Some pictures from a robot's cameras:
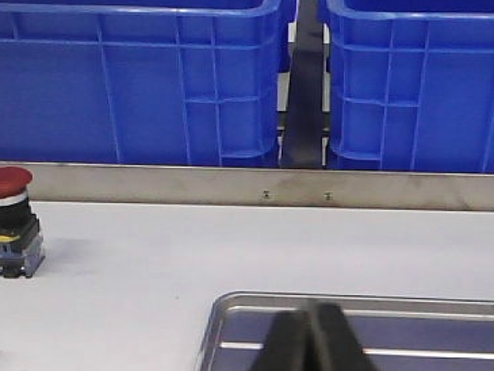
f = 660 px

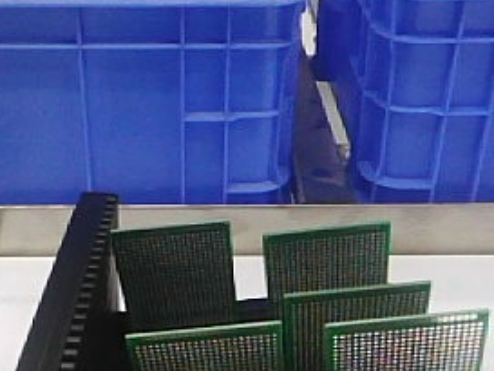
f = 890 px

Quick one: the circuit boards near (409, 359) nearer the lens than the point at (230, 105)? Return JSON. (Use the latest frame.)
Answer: {"answer": true}
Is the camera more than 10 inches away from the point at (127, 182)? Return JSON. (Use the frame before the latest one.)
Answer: {"answer": true}
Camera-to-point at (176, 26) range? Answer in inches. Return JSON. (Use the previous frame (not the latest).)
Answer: {"answer_in": 20.9}
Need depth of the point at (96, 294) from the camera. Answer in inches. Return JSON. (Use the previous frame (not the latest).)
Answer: {"answer_in": 19.0}
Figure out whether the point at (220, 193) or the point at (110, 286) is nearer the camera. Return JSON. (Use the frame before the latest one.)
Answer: {"answer": "point at (110, 286)"}
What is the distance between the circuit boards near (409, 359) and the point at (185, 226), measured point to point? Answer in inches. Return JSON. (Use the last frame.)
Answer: {"answer_in": 5.2}
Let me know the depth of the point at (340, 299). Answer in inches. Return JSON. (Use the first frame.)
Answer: {"answer_in": 17.8}
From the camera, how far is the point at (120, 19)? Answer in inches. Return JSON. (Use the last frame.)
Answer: {"answer_in": 21.2}
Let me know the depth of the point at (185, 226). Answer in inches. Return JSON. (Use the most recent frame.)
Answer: {"answer_in": 16.9}
